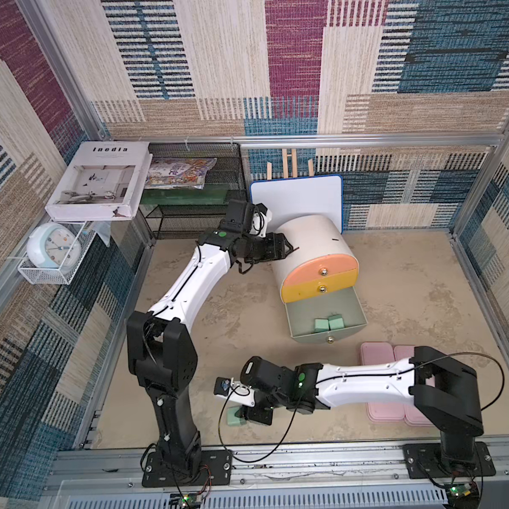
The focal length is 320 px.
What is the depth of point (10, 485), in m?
0.646
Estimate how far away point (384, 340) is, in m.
0.952
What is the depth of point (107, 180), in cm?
76.9
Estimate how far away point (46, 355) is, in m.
0.747
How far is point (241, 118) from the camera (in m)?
0.920
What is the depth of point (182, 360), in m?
0.498
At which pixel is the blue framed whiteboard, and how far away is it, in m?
(322, 196), 1.069 m
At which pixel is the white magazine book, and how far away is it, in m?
(103, 180), 0.764 m
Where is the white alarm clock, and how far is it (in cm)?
(50, 244), 65.8 cm
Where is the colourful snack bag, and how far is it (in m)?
(183, 172), 0.854 m
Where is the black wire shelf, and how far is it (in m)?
(191, 189), 0.830 m
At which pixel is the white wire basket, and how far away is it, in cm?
(56, 250), 66.6 cm
